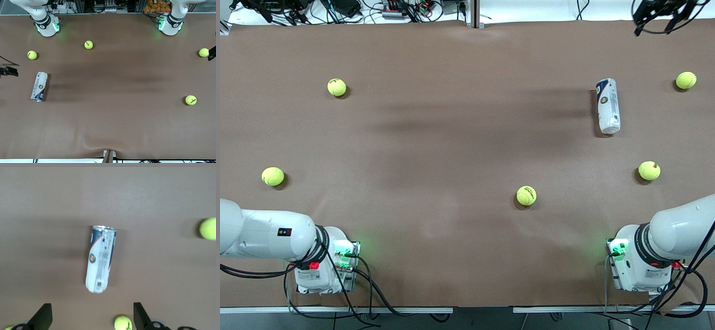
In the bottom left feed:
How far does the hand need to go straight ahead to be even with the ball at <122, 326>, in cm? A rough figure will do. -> approximately 32 cm
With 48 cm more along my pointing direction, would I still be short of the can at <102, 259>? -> no
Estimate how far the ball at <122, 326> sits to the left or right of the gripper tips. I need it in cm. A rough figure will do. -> right: 9 cm
